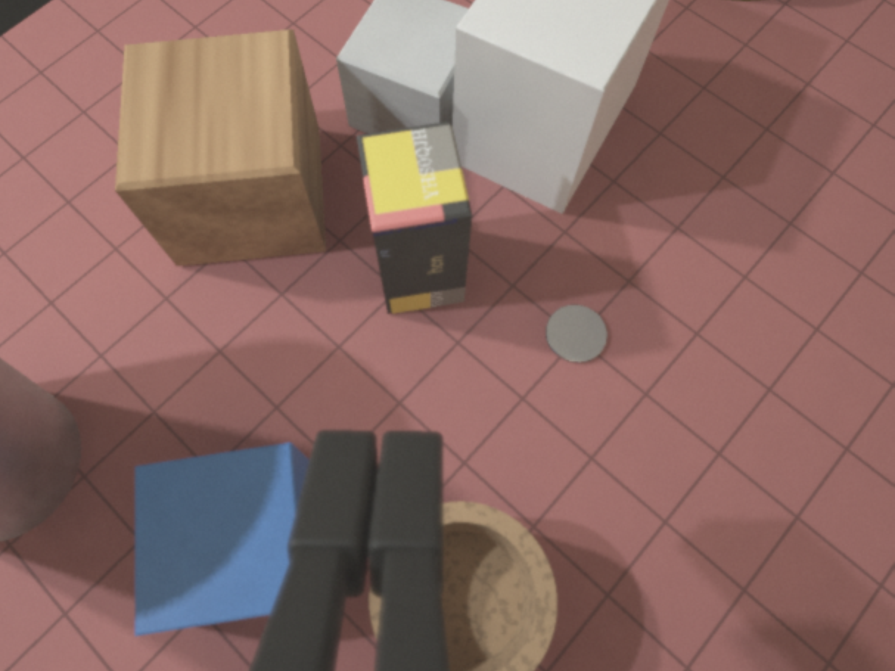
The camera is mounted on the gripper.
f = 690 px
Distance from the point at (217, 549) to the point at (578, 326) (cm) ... 12 cm
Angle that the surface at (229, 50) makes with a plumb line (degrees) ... 90 deg
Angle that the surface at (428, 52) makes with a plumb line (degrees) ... 90 deg
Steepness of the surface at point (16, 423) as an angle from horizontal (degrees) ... 85 deg
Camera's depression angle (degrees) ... 70 deg
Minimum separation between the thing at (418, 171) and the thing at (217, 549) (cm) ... 5 cm
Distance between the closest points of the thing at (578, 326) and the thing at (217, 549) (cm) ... 8 cm
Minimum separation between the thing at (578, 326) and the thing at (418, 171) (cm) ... 3 cm
